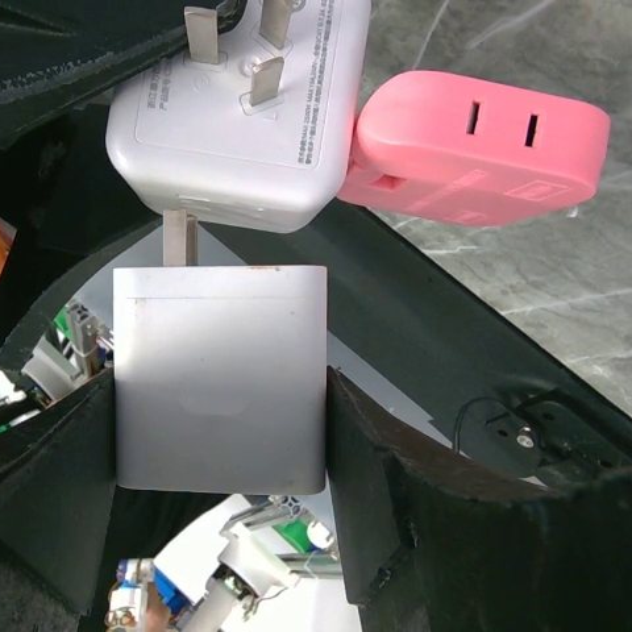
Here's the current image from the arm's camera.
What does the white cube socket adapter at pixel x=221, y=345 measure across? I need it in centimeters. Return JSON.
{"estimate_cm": 5.2}

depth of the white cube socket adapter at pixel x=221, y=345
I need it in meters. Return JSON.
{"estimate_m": 0.124}

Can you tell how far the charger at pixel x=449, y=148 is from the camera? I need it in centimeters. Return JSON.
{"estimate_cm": 10.9}

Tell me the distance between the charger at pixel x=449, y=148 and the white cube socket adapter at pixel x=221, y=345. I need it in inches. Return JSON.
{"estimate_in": 2.6}

